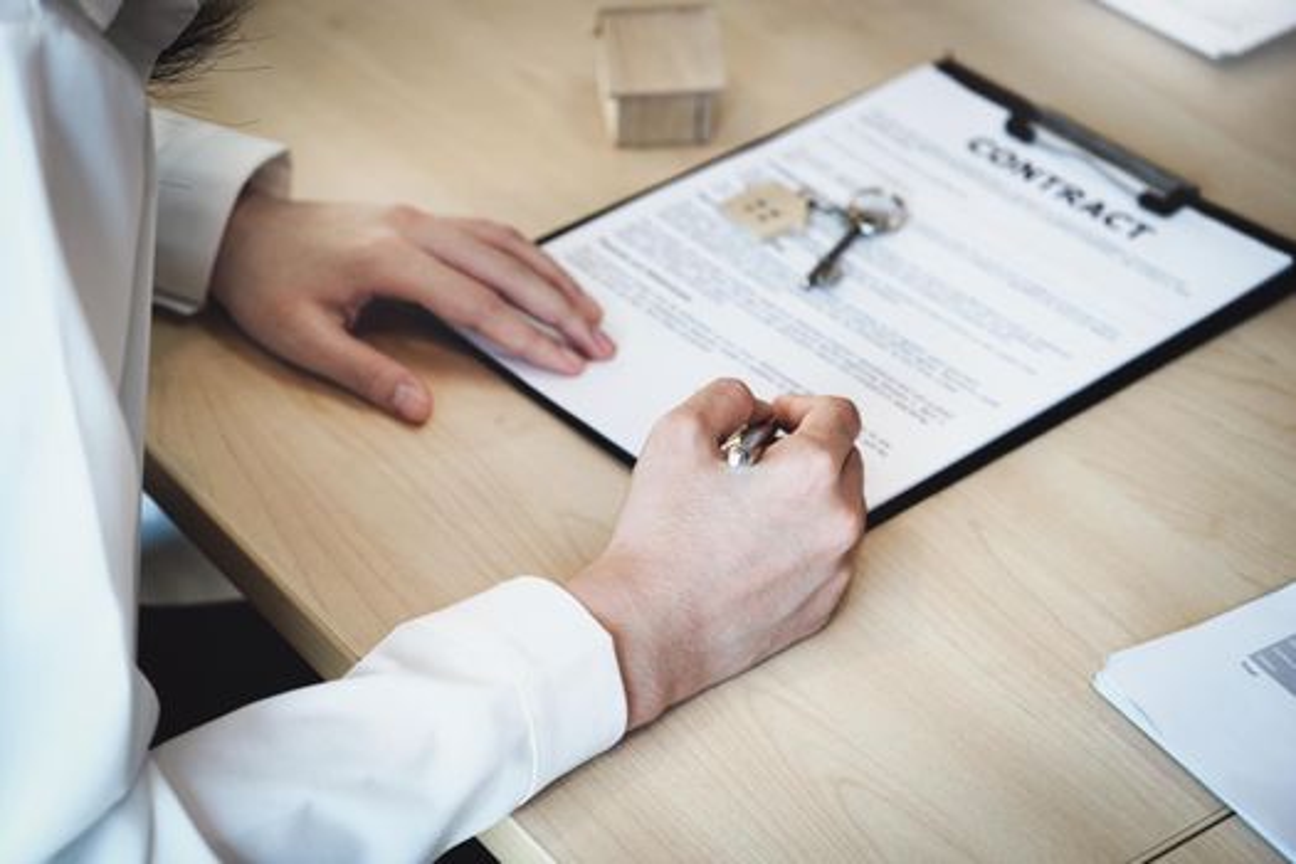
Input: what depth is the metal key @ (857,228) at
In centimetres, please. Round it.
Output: 79 centimetres.
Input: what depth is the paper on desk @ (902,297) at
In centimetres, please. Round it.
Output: 77 centimetres.
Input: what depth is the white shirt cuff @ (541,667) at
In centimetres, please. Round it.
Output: 64 centimetres.
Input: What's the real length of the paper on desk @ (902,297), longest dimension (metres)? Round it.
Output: It measures roughly 0.29 metres.
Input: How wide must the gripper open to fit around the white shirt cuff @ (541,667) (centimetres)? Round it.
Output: 6 centimetres or so.
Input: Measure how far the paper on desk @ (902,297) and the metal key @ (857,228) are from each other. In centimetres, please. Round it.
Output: The distance is about 4 centimetres.
